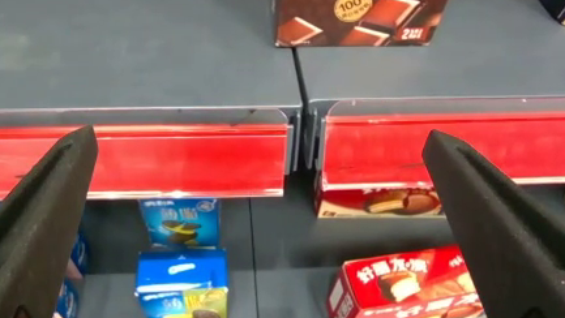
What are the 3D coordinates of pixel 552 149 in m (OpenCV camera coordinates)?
(0.146, -0.005, 0.250)

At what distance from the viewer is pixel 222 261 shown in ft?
1.53

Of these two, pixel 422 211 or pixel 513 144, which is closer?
pixel 513 144

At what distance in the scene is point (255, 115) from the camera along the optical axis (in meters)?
0.22

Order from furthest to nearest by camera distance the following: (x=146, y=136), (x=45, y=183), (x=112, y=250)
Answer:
1. (x=112, y=250)
2. (x=146, y=136)
3. (x=45, y=183)

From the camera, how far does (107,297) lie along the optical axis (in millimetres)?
535

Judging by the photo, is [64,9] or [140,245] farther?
[140,245]

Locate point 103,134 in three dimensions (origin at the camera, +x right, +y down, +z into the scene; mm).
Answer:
(-91, -12, 207)

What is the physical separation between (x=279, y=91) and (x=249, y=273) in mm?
420

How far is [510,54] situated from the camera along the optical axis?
0.26 m

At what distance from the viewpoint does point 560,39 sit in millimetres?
271

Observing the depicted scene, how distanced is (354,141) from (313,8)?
0.240ft

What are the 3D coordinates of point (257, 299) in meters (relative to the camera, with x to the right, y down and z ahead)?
(-0.035, 0.188, 0.575)

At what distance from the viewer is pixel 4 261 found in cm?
7.3

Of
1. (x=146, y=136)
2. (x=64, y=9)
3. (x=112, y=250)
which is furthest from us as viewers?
(x=112, y=250)

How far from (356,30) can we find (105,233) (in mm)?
484

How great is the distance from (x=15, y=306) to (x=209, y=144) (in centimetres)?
15.3

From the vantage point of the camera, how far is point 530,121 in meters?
0.24

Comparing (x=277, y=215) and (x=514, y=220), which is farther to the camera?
(x=277, y=215)

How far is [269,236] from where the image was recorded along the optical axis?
0.63m

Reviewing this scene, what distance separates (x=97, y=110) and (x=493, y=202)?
17.9cm

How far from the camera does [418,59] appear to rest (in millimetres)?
249

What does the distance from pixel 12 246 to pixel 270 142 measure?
0.511ft
